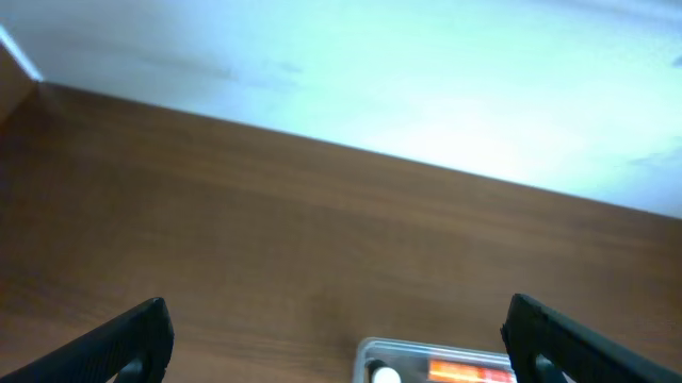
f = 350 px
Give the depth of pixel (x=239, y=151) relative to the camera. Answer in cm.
Roughly 68.8 cm
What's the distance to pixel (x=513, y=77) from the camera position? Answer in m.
Roughly 0.520 m
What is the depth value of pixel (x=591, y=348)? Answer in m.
Roughly 0.065 m
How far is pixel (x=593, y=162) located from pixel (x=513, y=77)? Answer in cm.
Roughly 27.5 cm
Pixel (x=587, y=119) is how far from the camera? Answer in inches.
Roughly 22.2 in
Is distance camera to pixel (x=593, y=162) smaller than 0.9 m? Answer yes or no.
Yes
